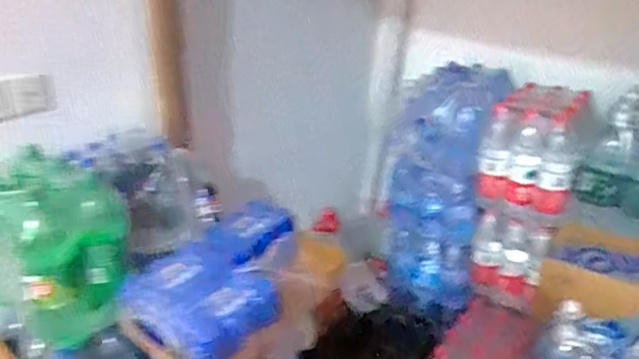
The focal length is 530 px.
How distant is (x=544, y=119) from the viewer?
1366 mm

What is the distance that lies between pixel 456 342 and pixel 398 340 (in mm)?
197

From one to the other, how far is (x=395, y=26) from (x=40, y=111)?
127.1 cm

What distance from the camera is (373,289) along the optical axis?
1.164 meters

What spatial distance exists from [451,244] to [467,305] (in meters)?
0.191

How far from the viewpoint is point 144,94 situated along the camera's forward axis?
41.06 inches

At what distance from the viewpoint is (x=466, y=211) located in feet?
5.066

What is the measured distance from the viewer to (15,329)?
1.024 m

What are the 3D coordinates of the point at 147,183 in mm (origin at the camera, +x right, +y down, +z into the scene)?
(-386, 8, 1179)

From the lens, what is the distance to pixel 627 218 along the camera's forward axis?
1.290 meters

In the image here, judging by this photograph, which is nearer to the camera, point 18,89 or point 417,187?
point 18,89

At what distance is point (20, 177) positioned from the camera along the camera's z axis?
977 millimetres

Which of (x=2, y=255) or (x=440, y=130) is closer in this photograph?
(x=2, y=255)

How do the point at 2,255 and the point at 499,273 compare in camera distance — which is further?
the point at 499,273

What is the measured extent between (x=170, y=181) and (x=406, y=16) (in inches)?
44.08

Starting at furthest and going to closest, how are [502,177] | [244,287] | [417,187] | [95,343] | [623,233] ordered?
[417,187], [502,177], [623,233], [95,343], [244,287]

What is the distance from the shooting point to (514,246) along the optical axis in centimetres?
150.6

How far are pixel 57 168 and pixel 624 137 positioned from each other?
1.266 metres

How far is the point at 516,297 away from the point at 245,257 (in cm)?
89.7

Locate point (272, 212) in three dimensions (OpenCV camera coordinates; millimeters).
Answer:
(-97, 69, 1101)

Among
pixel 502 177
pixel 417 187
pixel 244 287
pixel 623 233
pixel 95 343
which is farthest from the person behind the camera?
pixel 417 187

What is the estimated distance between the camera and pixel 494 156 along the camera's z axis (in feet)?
4.742

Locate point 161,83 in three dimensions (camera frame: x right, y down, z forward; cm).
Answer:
(-29.9, -18.2, 99.7)
